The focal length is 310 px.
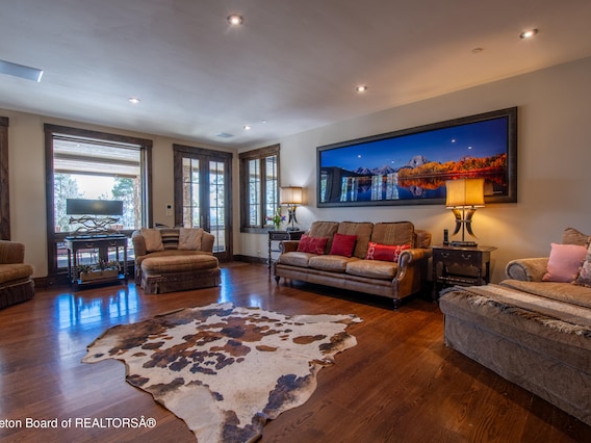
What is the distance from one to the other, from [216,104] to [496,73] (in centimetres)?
349

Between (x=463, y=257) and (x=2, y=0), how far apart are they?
4726 mm

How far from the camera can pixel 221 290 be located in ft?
14.9

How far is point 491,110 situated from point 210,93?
11.3 feet

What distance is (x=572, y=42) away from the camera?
2.96 meters

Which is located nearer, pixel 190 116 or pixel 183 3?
pixel 183 3

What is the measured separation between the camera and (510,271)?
3064 mm

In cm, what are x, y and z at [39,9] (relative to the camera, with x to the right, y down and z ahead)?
(-193, -160, 228)

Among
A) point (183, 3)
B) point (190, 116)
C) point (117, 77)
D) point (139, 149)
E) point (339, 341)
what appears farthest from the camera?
point (139, 149)

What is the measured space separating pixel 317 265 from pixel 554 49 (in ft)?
11.2

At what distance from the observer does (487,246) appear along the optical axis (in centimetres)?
382

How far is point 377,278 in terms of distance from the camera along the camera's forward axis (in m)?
3.77

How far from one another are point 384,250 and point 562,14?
272cm

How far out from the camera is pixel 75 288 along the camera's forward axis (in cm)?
458

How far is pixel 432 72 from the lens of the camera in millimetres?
3538

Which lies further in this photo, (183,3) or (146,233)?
(146,233)

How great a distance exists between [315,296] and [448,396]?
2.37 m

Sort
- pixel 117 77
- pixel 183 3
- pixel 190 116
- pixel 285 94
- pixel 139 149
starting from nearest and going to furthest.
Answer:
pixel 183 3
pixel 117 77
pixel 285 94
pixel 190 116
pixel 139 149

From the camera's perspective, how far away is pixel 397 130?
4.63 meters

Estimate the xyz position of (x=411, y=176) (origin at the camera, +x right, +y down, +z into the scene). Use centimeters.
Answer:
(164, -64, 449)

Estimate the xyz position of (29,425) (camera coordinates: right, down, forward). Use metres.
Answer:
(-1.41, 1.08, 1.60)

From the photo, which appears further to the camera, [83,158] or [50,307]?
[83,158]

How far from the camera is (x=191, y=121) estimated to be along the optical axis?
5.17m
